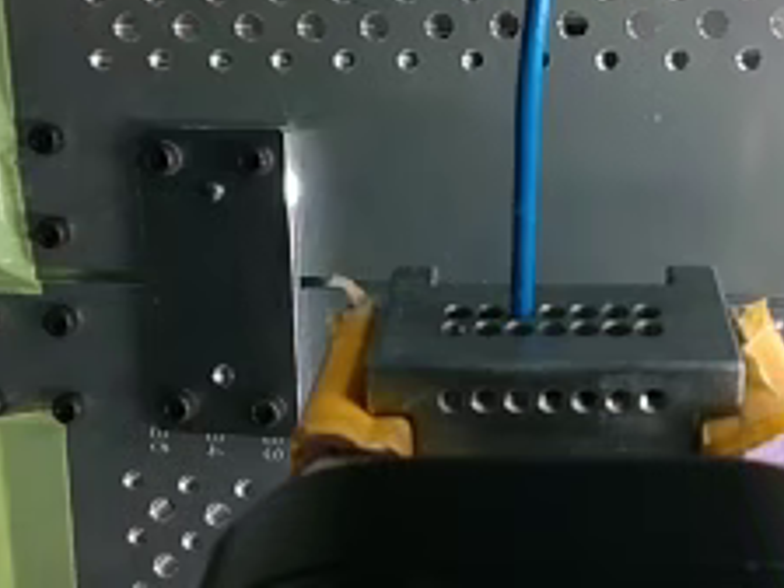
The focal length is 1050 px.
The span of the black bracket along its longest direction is 10 cm.
